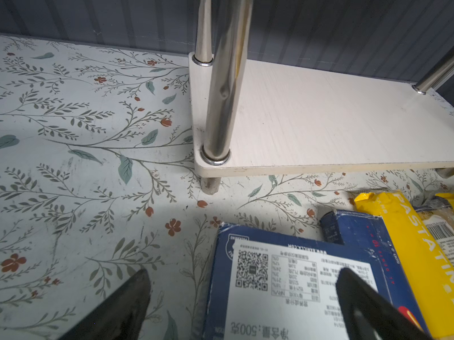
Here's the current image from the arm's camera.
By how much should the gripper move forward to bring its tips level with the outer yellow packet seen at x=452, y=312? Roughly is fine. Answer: About 5 cm.
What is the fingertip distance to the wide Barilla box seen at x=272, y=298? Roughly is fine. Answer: My estimate: 4 cm.
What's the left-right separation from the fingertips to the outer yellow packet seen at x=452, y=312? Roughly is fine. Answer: From here, 22 cm right.
